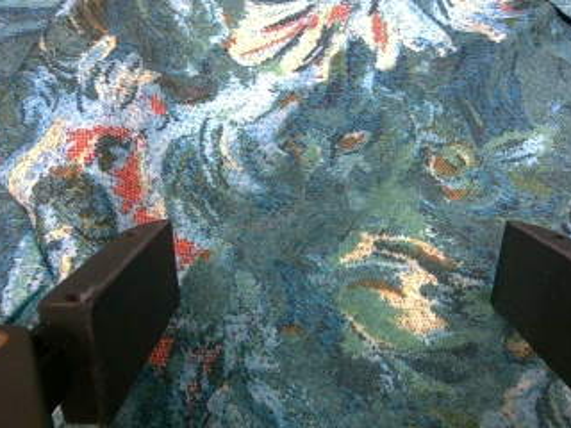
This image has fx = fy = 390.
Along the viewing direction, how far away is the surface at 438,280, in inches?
3.6 inches
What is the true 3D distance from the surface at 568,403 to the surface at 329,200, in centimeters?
7.1 centimeters
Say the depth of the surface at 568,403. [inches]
3.1 inches
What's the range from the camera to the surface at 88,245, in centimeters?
10.4 centimeters
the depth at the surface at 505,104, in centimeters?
12.1 centimeters
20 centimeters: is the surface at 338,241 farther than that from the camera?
no
